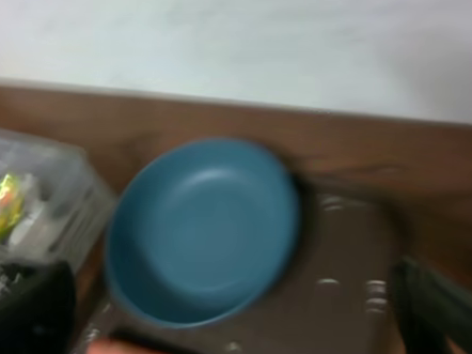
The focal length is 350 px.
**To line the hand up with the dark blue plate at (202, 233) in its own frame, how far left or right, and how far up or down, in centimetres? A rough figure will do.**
left: 3, down: 16

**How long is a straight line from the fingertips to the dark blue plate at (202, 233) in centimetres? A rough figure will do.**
30

